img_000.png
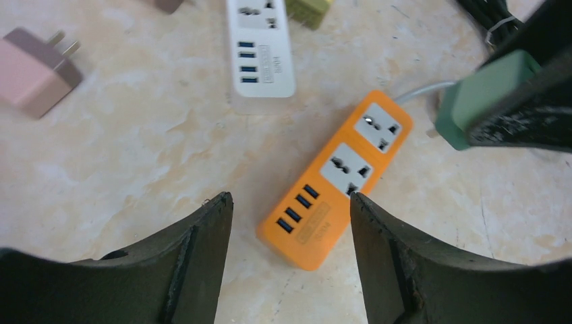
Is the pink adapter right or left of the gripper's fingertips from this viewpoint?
Left.
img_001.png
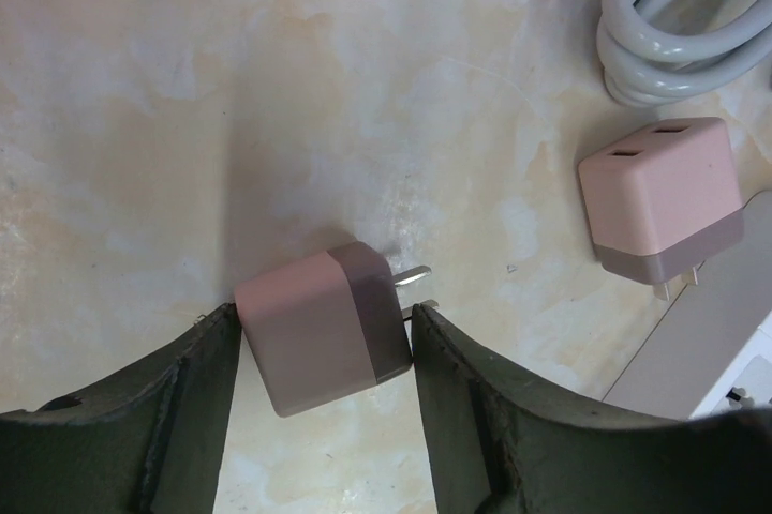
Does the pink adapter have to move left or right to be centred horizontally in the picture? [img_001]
Left.
